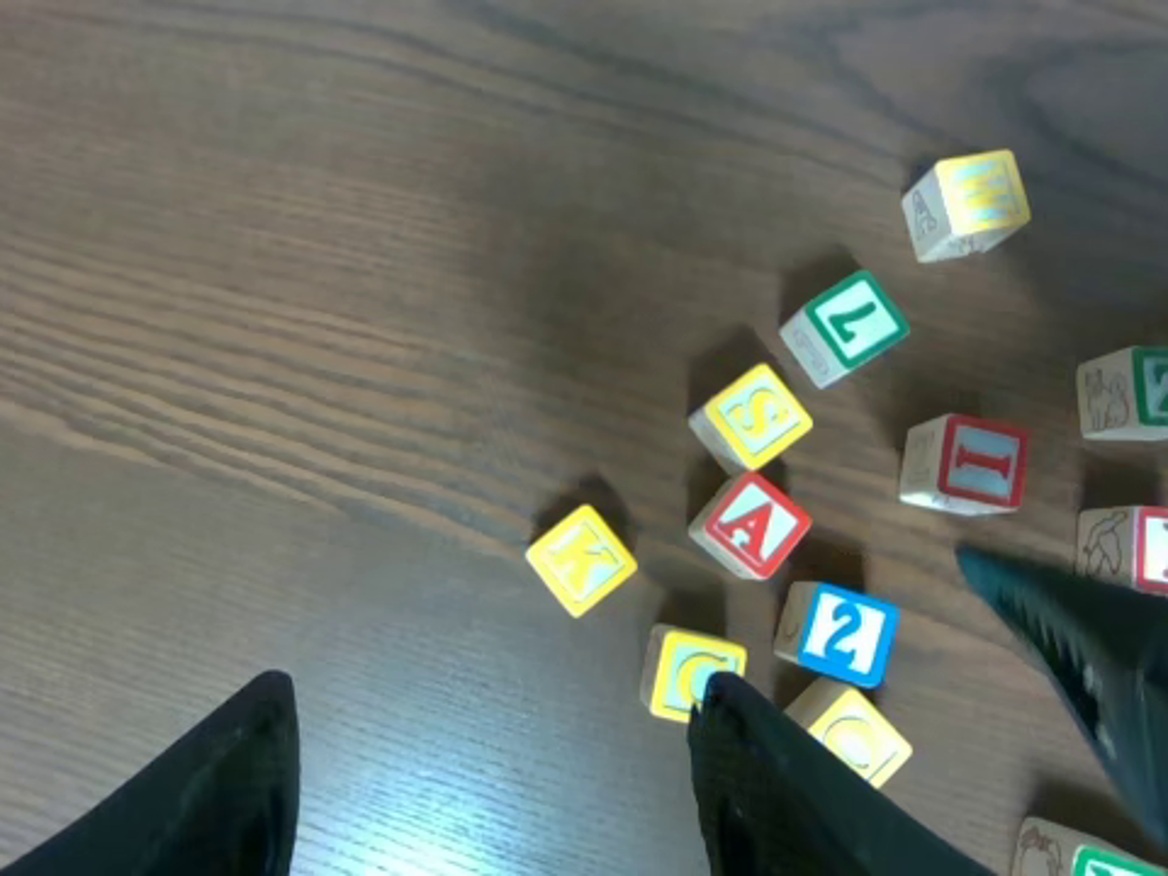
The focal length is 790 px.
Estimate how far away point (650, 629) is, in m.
0.31
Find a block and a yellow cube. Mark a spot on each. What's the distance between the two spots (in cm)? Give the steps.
Block: at (848, 327), depth ≈ 29.4 cm
Yellow cube: at (582, 560), depth ≈ 28.6 cm
Gap in the image plane ≈ 13.2 cm
Depth gap = 29.4 − 28.6 = 0.8 cm
Distance = √(gap in the image plane² + depth gap²) = √(13.2² + 0.8²) = 13.2 cm
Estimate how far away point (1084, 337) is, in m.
0.32
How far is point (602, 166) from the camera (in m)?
0.34
